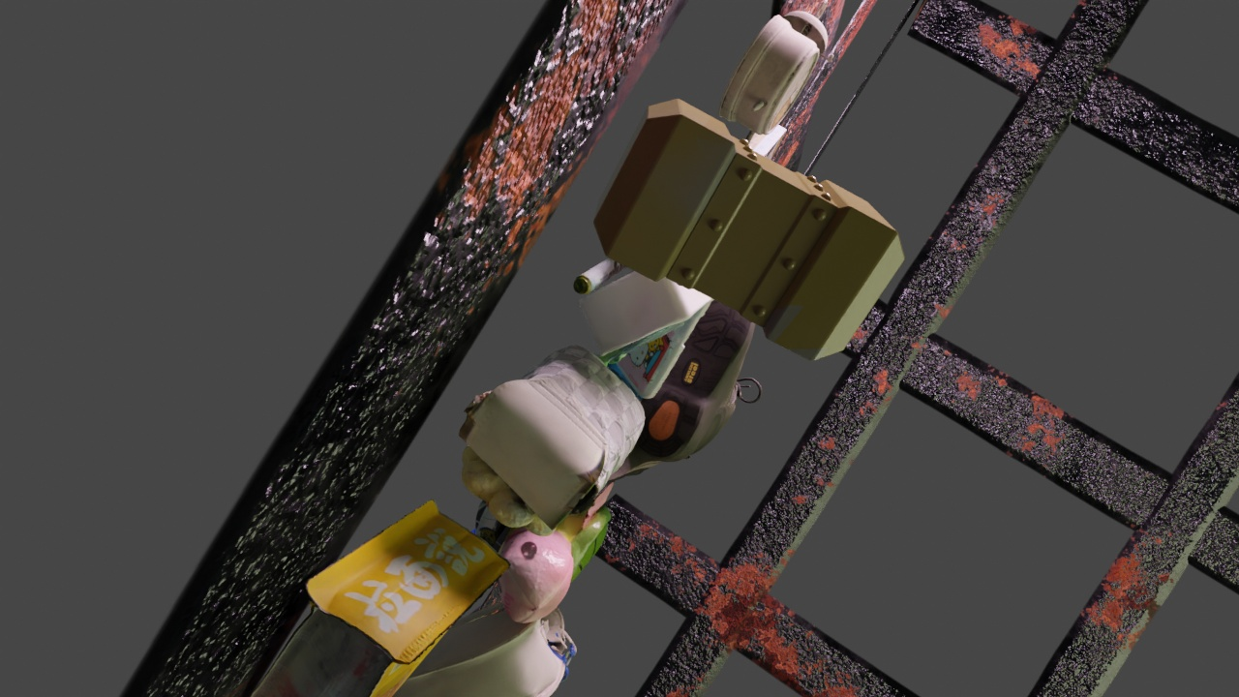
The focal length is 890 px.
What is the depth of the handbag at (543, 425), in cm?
70.7
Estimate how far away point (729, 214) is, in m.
0.66
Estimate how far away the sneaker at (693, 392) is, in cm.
98.7
